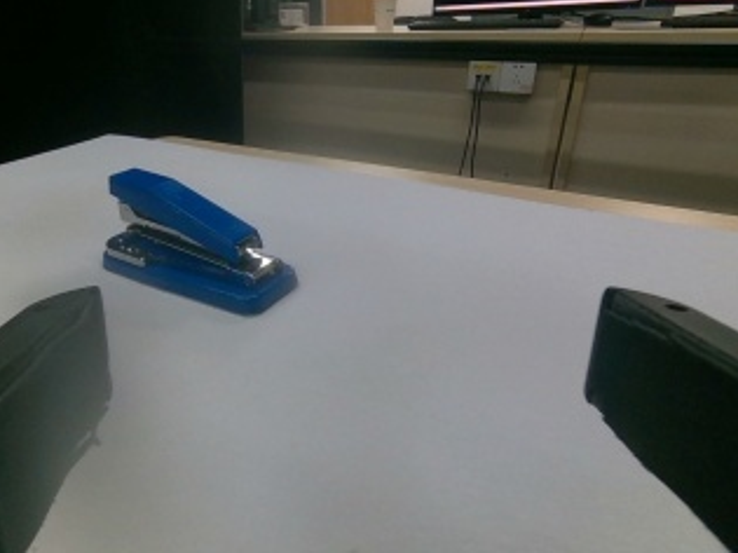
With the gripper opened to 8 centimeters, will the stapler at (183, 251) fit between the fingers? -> Yep
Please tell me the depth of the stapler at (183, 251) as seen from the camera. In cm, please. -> Approx. 31.4 centimeters
